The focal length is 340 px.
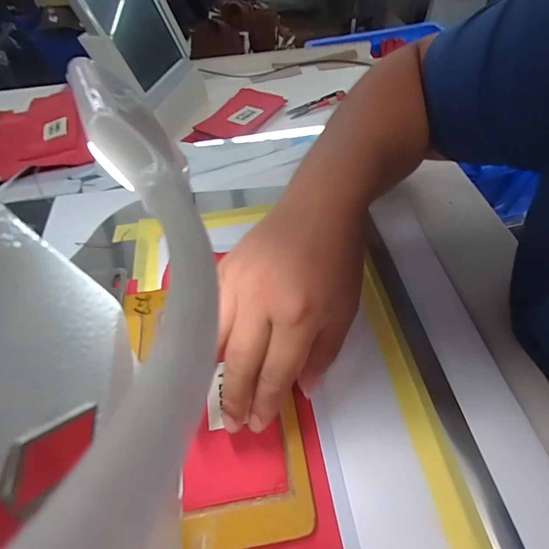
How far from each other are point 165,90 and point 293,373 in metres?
0.483

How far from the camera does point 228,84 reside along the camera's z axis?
0.618m

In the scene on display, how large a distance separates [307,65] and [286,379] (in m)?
0.635

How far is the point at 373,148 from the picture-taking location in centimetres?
30.7

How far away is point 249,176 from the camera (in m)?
0.417

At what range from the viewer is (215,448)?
23.9cm

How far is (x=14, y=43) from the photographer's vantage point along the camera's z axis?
1.852 meters

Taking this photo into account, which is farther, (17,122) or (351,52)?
(351,52)

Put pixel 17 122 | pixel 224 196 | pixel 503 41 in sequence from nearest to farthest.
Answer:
pixel 503 41 < pixel 224 196 < pixel 17 122

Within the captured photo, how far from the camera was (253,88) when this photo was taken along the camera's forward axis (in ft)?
1.939

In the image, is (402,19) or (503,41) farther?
(402,19)

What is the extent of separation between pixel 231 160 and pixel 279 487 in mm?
362

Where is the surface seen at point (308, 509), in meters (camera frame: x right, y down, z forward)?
(0.022, 0.150, 0.215)

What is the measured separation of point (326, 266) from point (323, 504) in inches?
6.07

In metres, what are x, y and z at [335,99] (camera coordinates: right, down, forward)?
(0.100, -0.286, 0.550)

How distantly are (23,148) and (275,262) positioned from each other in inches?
19.42

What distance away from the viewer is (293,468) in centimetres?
23.0

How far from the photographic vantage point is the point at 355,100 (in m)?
0.317

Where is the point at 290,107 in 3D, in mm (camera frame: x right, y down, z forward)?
(25, -273, 550)

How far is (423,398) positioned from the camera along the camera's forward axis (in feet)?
0.879

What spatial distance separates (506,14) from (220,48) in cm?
165.4

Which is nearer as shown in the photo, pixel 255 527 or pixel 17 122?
pixel 255 527

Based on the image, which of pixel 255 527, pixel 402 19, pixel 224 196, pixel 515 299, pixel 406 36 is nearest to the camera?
pixel 255 527
